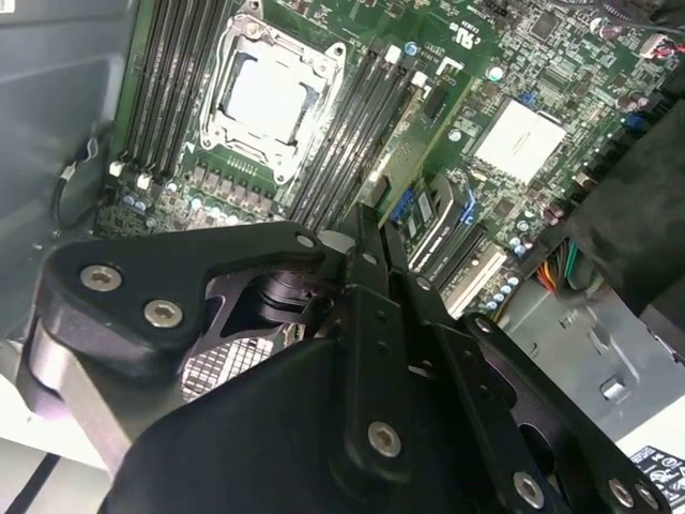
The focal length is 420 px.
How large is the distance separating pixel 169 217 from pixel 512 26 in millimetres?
269

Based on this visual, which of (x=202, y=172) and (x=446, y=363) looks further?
(x=202, y=172)

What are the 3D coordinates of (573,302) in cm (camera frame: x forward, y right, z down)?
(26.9, 14.8, 3.1)

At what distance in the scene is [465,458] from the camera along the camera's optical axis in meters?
0.072

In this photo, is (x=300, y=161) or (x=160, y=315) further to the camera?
(x=300, y=161)

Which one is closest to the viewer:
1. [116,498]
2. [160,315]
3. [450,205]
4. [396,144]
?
[116,498]

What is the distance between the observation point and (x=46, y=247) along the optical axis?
272mm

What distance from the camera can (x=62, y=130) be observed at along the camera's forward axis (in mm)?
242

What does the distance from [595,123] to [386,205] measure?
0.480ft

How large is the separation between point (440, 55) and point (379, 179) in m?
0.088

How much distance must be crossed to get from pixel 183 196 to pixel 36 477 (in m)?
1.489

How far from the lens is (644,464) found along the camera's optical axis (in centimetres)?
22.3

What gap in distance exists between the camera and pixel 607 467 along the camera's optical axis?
85mm

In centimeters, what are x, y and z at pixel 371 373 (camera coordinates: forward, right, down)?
(7.5, 0.5, 2.1)

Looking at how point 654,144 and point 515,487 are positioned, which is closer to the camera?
point 515,487

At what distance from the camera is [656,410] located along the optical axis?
206 millimetres

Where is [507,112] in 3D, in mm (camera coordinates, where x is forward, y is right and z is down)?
(266, 106, -90)

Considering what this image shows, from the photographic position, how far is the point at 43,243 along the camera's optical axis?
26.9 cm

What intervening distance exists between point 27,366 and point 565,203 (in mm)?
320

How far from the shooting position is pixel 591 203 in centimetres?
26.8

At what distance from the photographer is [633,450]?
0.219 m

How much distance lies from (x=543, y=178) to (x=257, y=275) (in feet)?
0.855

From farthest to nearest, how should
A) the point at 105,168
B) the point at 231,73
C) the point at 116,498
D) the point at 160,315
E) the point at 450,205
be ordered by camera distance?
the point at 105,168 → the point at 231,73 → the point at 450,205 → the point at 160,315 → the point at 116,498
